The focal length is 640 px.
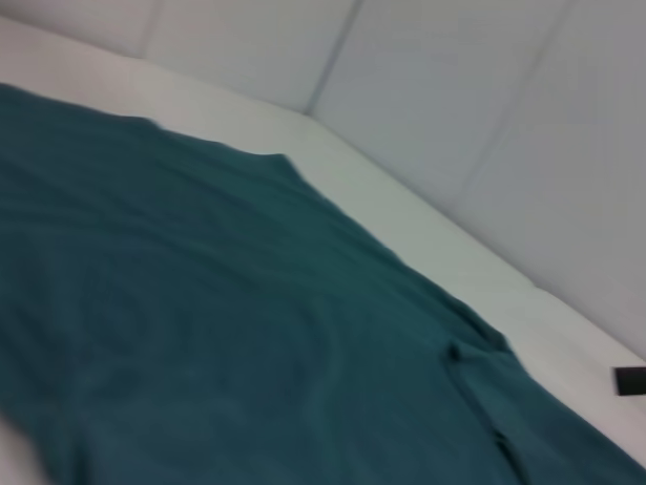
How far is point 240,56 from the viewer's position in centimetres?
113.1

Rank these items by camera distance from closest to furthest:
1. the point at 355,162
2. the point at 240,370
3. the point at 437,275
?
the point at 240,370 < the point at 437,275 < the point at 355,162

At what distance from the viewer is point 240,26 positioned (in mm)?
1099

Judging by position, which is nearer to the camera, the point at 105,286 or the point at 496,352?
the point at 105,286

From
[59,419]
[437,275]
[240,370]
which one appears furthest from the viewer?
[437,275]

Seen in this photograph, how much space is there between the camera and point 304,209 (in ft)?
2.369

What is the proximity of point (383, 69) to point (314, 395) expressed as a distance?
912 millimetres

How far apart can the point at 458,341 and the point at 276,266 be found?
165mm

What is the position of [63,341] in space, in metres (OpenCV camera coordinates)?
(-0.130, 0.050, 0.321)

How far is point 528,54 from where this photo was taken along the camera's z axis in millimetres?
1014

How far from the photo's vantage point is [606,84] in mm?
933

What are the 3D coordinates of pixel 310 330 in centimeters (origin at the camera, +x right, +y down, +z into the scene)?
(-0.9, 6.4, 46.7)

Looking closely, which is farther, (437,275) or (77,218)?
(437,275)

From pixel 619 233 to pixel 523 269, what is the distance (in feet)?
0.480

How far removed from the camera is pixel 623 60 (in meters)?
0.919

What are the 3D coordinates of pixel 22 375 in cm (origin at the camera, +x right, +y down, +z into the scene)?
(-13.5, 6.0, 29.0)

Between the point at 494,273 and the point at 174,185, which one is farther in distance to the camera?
the point at 494,273

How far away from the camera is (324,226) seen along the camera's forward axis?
0.701 metres

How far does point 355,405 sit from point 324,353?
0.052 meters

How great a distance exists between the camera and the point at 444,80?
3.642ft

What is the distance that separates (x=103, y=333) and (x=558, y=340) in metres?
0.570

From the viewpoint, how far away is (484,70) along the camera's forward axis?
1.062 metres

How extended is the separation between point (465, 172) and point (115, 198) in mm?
695
